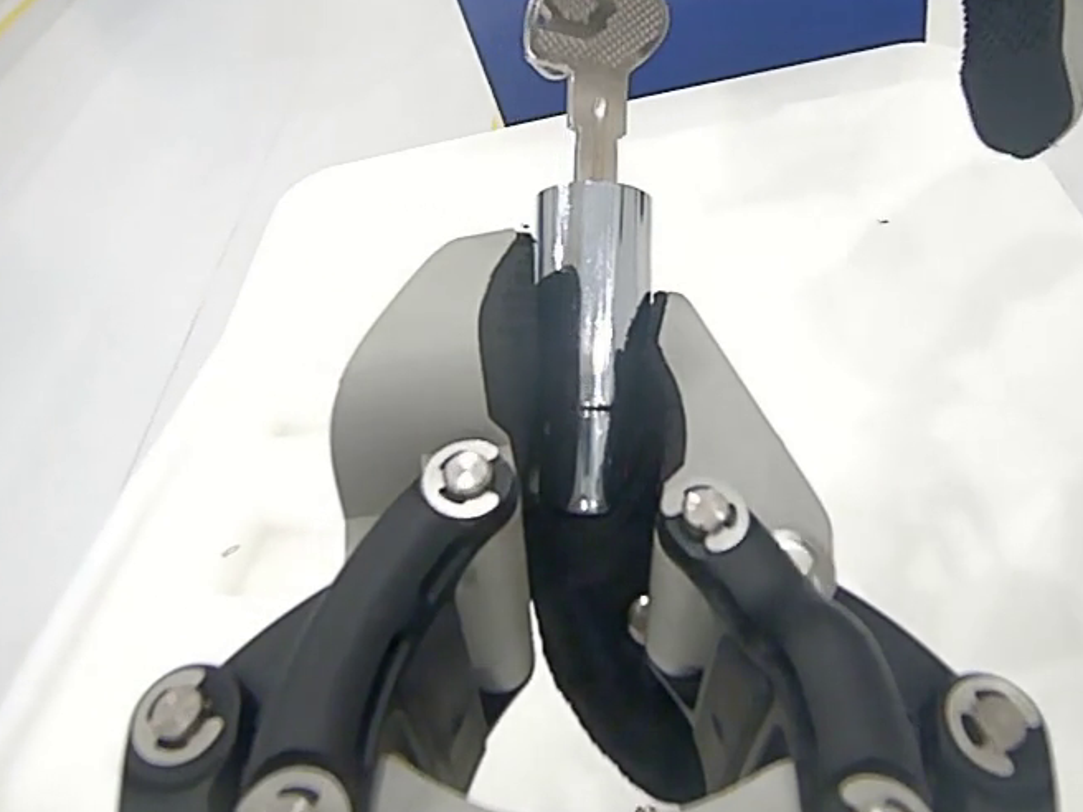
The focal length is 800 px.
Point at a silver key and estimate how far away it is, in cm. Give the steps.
Pixel: (595, 20)
Edge pixels: (525, 44), (642, 60)
Apparent size = sqrt((642 - 525)**2 + (60 - 44)**2) = 118 px
True size ~ 2.1 cm
Distance = focal length * true size / apparent size = 800 * 2.1 / 118 = 14.2 cm
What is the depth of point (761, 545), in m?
0.084
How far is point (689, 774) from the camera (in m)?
0.108
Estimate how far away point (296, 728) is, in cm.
6.6
